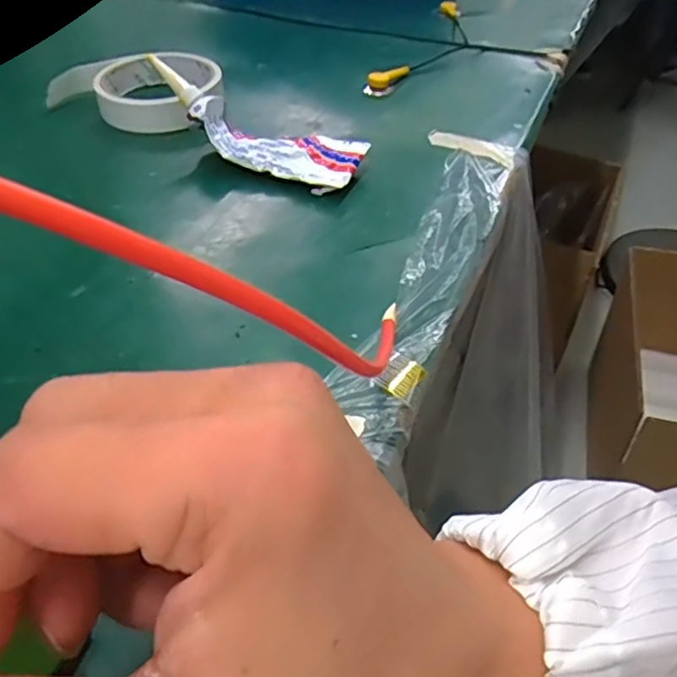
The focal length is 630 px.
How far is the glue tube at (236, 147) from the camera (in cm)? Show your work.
Endpoints: (146, 57), (369, 148)
True size: about 14.9 cm
Size in the image = sqrt((369 - 146)^2 + (148 - 57)^2) = 241 px
Distance from the camera = focal length * true size / size in the image = 630 * 14.9 / 241 = 39.0 cm
